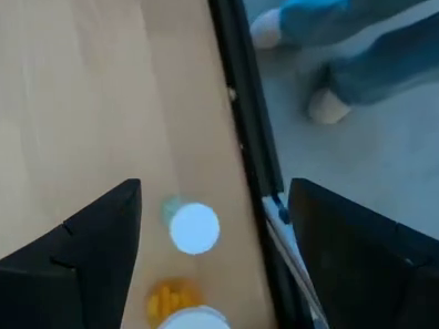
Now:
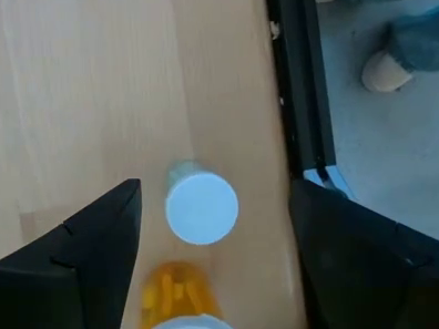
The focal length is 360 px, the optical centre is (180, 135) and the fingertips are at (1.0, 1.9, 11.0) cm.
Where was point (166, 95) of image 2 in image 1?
[156, 148]
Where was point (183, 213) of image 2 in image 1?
[182, 229]
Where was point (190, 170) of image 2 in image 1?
[180, 203]
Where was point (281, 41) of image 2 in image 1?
[237, 101]
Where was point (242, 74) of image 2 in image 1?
[211, 128]
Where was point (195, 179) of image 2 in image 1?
[190, 208]
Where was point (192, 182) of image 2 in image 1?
[188, 210]
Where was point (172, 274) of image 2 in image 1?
[169, 285]
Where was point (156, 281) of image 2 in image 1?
[157, 292]
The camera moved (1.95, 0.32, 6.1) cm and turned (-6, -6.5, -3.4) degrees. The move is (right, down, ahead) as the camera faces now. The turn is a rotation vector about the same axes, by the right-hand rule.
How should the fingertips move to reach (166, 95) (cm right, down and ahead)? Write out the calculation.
Same point in image 1: (156, 148)
Lens distortion: small
Without the rotation = (156, 148) rotated by (6, 6.5, 3.4) degrees = (197, 110)
Parallax in x = 197 - 166 = 31 px
Pixels from centre = 197 - 180 = 17 px
Depth = (focal length * move right - pixels from centre * move ahead) / parallax = (360 * 1.95 - 17 * 6.1) / 31 = (702 - 103.7) / 31 = 598.3 / 31 = 19.3 cm
Right of the camera = (x - centre x) * depth / focal length = (166 - 180) * 19.3 / 360 = -0.8 cm
Down from the camera = (y - centre y) * depth / focal length = (95 - 135) * 19.3 / 360 = -2.1 cm
Offset = (right, down, depth) - fingertips = (-0.8, -2.1, 19.3) - (1.0, 1.9, 11.0) = (-1.8, -4.0, 8.3) cm
Would the fingertips close on that exact spot? no
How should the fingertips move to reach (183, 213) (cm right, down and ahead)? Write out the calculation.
Same point in image 1: (182, 229)
Lens distortion: small
Without the rotation = (182, 229) rotated by (6, 6.5, 3.4) degrees = (218, 191)
Parallax in x = 218 - 183 = 35 px
Pixels from centre = 218 - 180 = 38 px
Depth = (focal length * move right - pixels from centre * move ahead) / parallax = (360 * 1.95 - 38 * 6.1) / 35 = (702 - 231.8) / 35 = 470.2 / 35 = 13.4 cm
Right of the camera = (x - centre x) * depth / focal length = (183 - 180) * 13.4 / 360 = 0.1 cm
Down from the camera = (y - centre y) * depth / focal length = (213 - 135) * 13.4 / 360 = 2.9 cm
Offset = (right, down, depth) - fingertips = (0.1, 2.9, 13.4) - (1.0, 1.9, 11.0) = (-0.9, 1.0, 2.4) cm
Would the fingertips close on that exact spot? no
